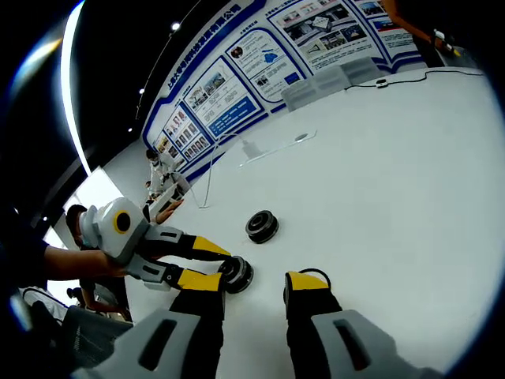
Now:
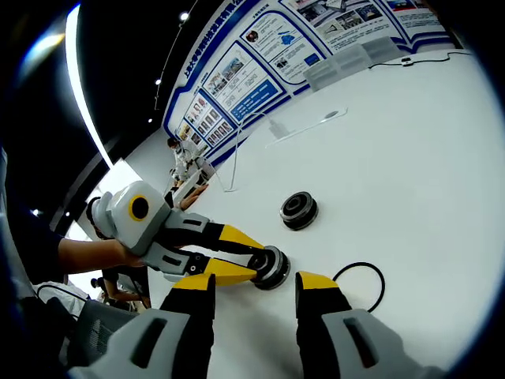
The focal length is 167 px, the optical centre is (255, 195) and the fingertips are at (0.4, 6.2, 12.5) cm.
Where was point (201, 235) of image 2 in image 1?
[177, 245]
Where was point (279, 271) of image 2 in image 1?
[243, 277]
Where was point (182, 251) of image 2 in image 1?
[159, 262]
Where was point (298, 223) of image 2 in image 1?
[260, 237]
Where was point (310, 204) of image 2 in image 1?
[271, 221]
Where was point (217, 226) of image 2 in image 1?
[190, 237]
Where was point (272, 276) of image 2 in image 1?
[237, 281]
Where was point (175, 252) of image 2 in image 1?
[153, 263]
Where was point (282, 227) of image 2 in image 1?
[247, 241]
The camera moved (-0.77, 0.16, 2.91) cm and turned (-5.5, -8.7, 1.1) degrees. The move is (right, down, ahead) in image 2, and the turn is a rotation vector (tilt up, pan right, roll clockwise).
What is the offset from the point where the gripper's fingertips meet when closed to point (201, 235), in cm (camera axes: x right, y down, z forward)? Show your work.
Match in image 1: (177, 245)
Lens distortion: too large to triangulate
Depth by eye ~ 17.0 cm
Right of the camera ~ -5.8 cm
Down from the camera ~ 4.3 cm
From the fingertips = (right, down, depth) - fingertips = (-5.8, 4.3, 17.0) - (0.4, 6.2, 12.5) = (-6.2, -1.9, 4.5) cm
Between the fingers? no
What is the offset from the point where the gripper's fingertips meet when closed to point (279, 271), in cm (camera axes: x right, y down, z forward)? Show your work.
Match in image 1: (243, 277)
Lens distortion: too large to triangulate
Depth by eye ~ 13.7 cm
Right of the camera ~ 2.1 cm
Down from the camera ~ 6.8 cm
From the fingertips = (right, down, depth) - fingertips = (2.1, 6.8, 13.7) - (0.4, 6.2, 12.5) = (1.7, 0.6, 1.2) cm
Between the fingers? maybe
